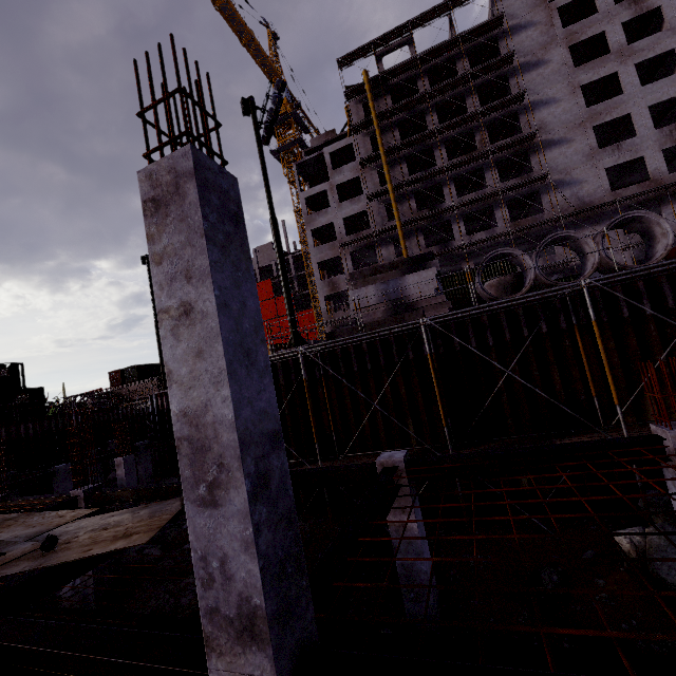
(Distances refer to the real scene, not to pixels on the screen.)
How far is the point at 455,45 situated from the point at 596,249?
35663mm

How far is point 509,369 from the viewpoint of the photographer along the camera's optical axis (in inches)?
404

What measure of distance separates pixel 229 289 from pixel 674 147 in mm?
43106

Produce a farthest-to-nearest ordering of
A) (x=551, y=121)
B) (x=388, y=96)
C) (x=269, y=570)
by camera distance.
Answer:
(x=388, y=96) → (x=551, y=121) → (x=269, y=570)

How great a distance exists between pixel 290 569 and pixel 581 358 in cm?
1035

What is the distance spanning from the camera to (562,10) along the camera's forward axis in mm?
32000

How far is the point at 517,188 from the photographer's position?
31406 mm

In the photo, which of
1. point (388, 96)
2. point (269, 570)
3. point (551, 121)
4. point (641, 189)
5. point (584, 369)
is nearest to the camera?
point (269, 570)

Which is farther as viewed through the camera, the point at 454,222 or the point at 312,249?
the point at 312,249

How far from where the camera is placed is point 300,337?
1380cm

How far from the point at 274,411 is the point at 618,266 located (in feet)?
37.6

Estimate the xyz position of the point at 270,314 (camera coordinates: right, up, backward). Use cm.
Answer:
(-1318, 467, -6644)

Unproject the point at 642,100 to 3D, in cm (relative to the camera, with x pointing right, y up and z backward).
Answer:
(2588, 2014, -2870)

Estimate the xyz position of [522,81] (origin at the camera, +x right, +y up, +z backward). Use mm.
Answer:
(17450, 24250, -32000)

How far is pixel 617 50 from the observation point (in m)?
29.4

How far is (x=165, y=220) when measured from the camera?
2.80 m

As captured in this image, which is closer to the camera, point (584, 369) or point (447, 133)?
point (584, 369)

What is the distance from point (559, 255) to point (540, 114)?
43.8 feet

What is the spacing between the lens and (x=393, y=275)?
15633 millimetres

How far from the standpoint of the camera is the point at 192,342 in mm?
2656

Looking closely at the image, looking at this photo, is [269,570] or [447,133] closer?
[269,570]

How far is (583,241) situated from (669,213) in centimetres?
2740

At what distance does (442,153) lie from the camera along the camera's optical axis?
32.7 meters
